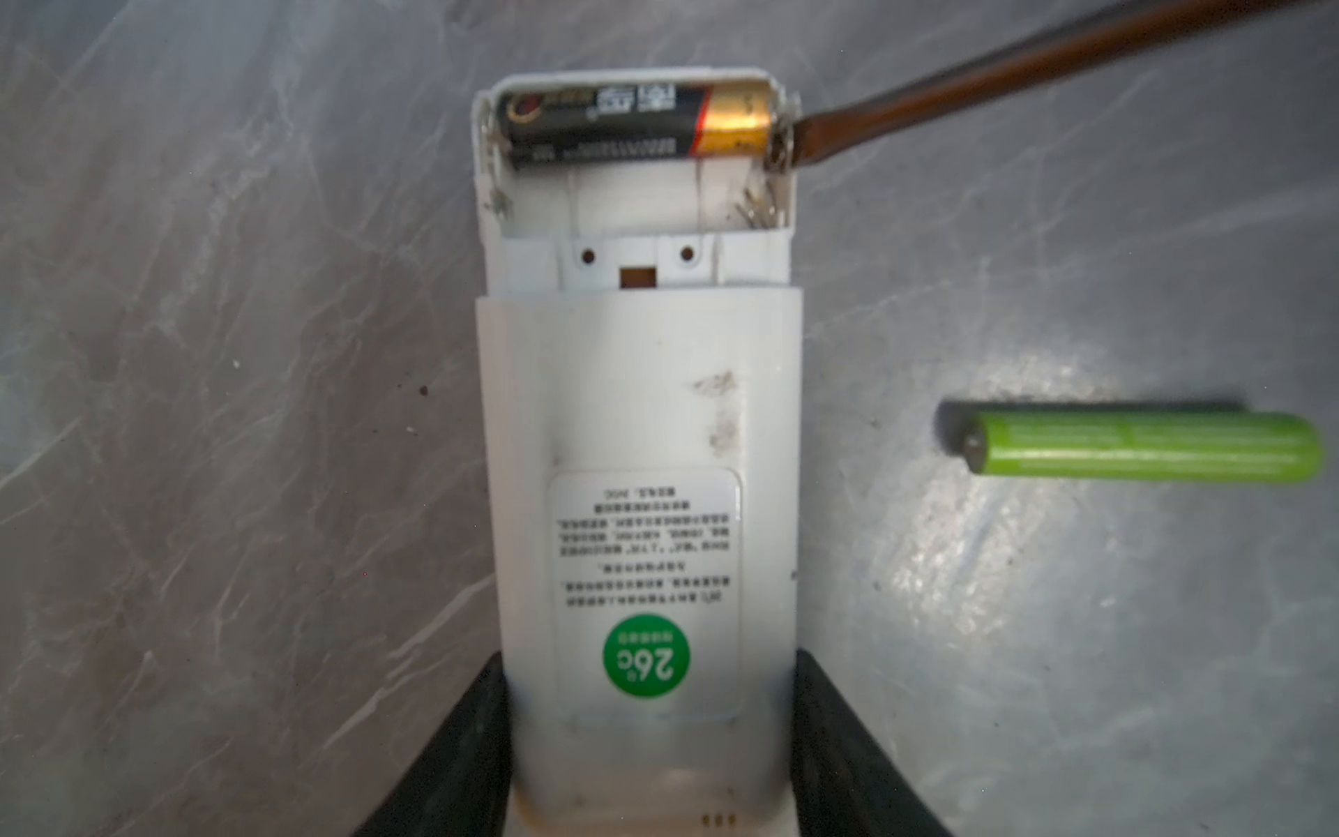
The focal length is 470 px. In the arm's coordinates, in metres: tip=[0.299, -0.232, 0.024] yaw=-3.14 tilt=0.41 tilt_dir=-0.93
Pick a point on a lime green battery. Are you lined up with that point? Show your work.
Lime green battery: pixel (1090, 446)
Going straight down, the gripper lands at: (648, 682)
Error right in the picture ~ 0.071 m
Error up in the picture ~ 0.048 m
Picture right, in the arm's axes = (cos(yaw), sin(yaw)) = (cos(-3.14), sin(-3.14)) = (-1.000, -0.002)
Picture up, in the arm's axes = (-sin(yaw), cos(yaw)) = (0.002, -1.000)
Move = error right * picture right + error up * picture up = 0.071 * (-1.000, -0.002) + 0.048 * (0.002, -1.000) = (-0.071, -0.048) m
New position = tip + move = (0.299, -0.232) + (-0.071, -0.048) = (0.228, -0.280) m
Length of the move = sqrt((-0.071)**2 + (-0.048)**2) = 0.086 m
Lined up (within 0.02 m)? 0.086 >= 0.02, so no
